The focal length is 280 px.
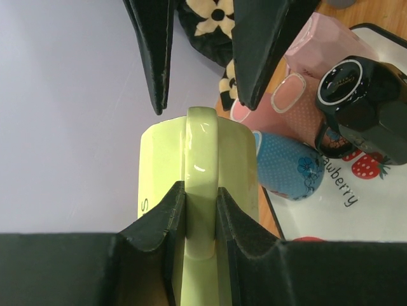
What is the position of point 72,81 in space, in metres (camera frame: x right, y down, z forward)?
(-0.280, -0.153, 0.587)

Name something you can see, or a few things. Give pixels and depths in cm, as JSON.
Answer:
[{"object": "black jar", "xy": [380, 109], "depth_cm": 23.8}]

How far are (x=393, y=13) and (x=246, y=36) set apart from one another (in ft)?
1.182

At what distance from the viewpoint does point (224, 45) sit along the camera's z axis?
2.141 ft

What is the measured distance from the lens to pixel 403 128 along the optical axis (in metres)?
0.252

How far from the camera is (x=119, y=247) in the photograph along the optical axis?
0.036m

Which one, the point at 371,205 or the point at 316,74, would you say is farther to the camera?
the point at 316,74

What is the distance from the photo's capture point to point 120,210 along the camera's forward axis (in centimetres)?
63.3

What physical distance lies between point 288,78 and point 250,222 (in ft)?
0.943

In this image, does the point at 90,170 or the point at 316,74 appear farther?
the point at 90,170

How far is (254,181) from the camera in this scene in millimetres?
172

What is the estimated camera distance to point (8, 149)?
21.07 inches

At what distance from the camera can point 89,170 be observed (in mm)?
603

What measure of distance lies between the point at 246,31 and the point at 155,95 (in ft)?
0.189

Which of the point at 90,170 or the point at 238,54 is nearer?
the point at 238,54

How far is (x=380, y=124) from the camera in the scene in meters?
0.246

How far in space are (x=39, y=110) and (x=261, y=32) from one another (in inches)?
22.25

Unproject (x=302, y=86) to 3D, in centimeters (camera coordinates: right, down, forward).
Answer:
(11.3, -7.5, 31.2)
